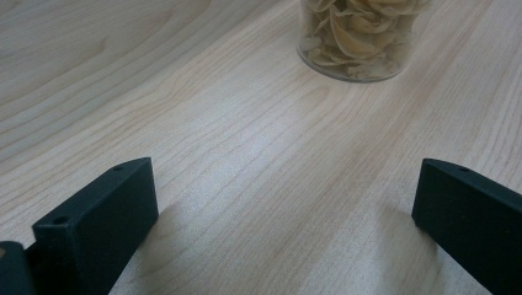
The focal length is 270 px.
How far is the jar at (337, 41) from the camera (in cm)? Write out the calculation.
Physical span ≈ 6.8 cm
Endpoints: (299, 41), (410, 41)
Apparent span = 410 - 299 = 111 px
Depth = focal length * physical span / apparent span = 270 * 6.8 / 111 = 16.5 cm
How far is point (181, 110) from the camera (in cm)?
16.1
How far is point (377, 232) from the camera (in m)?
0.12
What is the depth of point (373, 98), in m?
0.17
